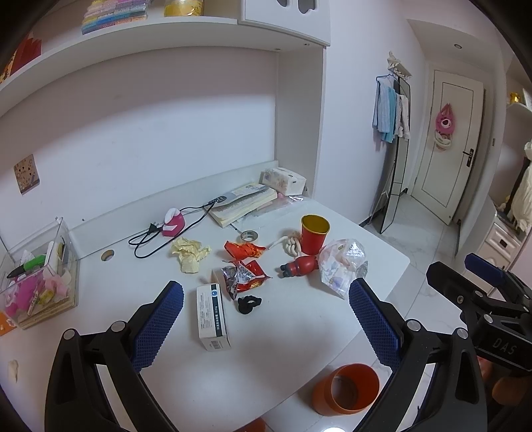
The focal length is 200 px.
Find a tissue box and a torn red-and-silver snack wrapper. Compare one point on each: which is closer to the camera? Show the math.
Tissue box: at (287, 182), depth ≈ 64.6 cm
Torn red-and-silver snack wrapper: at (241, 276), depth ≈ 39.2 cm
Compare the depths: 39.2 < 64.6
Closer to the camera: torn red-and-silver snack wrapper
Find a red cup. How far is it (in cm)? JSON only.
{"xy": [311, 240], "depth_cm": 46.1}
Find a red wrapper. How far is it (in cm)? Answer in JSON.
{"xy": [244, 251], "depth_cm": 45.3}
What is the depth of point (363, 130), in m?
1.092
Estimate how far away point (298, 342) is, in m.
0.315
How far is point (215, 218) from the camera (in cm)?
59.0
